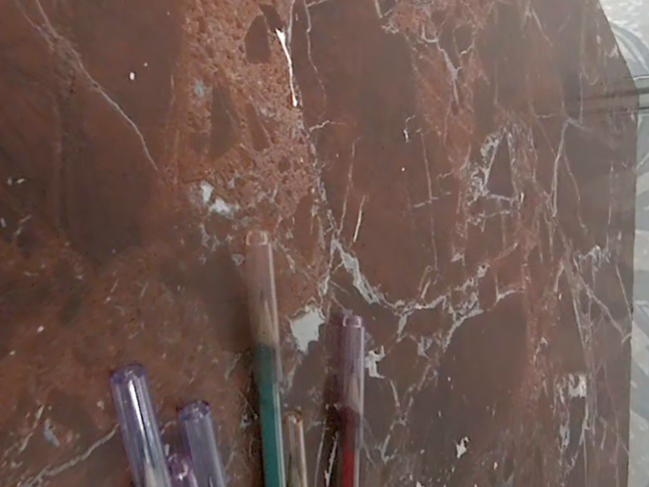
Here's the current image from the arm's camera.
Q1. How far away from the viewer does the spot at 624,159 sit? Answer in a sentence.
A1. From the lens, the spot at 624,159 is about 72.2 centimeters away.

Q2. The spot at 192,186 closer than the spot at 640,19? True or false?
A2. True.

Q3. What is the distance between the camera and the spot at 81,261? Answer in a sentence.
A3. The estimated depth of the spot at 81,261 from the camera is 16.9 centimeters.

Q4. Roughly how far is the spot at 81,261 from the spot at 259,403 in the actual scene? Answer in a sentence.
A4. As the crow flies, the spot at 81,261 to the spot at 259,403 is 8.3 centimeters.

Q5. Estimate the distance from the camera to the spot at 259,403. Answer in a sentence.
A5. The spot at 259,403 appears at a camera distance of 22.6 centimeters.

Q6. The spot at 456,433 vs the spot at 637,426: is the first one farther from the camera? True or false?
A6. False.

